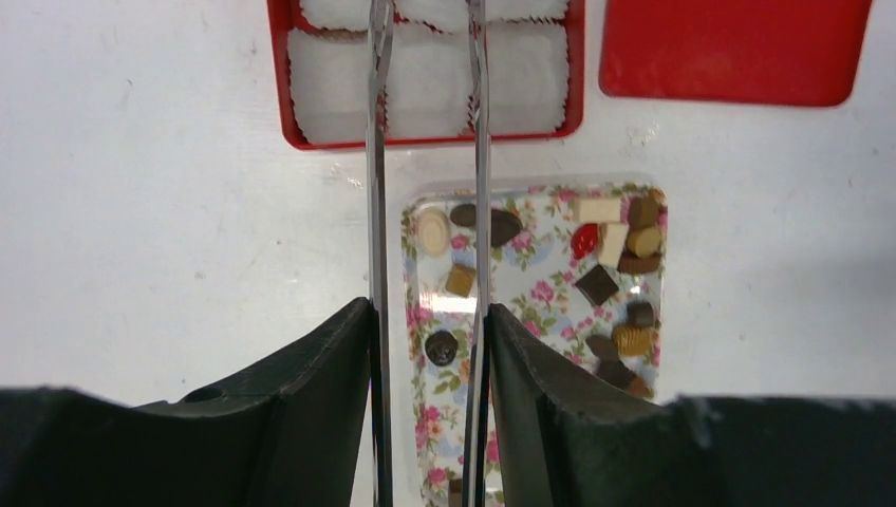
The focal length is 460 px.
Camera distance of the chocolate @ x=440, y=345, in millimetres? Leave out the unit. -> 384
Can you tell how far the tray @ x=536, y=269 is from the camera, in millimetres? Leave out the unit. -> 382
By how much, and which way, is the tray @ x=536, y=269 off to the side of the gripper, in millimetres? Leave out the unit. Count right as positive. -> +79
